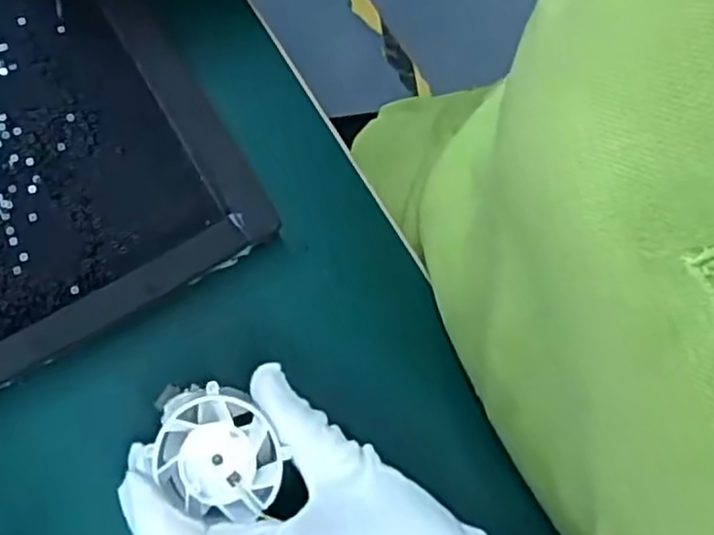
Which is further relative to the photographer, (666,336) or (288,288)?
(288,288)

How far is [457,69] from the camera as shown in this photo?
118.6 cm

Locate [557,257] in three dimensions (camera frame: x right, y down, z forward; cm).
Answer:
(6.0, -0.5, 23.3)

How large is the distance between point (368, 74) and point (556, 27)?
3.427 feet

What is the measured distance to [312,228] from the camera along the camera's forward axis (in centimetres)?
35.3

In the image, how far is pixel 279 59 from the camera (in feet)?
1.182

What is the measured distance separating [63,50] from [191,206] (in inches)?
4.23

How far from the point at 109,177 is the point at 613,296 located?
0.219 m

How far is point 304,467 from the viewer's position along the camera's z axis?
28.0cm

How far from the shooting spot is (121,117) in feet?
1.041

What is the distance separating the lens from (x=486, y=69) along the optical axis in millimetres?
1182

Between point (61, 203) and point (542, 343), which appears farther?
point (61, 203)

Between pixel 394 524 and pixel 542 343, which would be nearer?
pixel 542 343

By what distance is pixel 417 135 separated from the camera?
0.478 meters

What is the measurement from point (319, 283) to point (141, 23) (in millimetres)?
164

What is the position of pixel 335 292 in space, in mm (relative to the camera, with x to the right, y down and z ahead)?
(-13, 11, 354)

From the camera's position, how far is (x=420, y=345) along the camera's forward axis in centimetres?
36.3

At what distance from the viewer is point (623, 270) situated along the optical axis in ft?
0.680

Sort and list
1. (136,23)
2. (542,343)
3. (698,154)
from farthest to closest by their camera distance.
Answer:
(136,23), (542,343), (698,154)

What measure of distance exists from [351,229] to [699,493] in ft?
0.640

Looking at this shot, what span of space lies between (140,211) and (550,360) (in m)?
0.186

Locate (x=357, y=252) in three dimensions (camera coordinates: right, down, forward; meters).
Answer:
(-0.002, -0.009, 0.360)

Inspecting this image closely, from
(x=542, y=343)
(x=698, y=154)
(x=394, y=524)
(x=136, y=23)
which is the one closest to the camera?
(x=698, y=154)
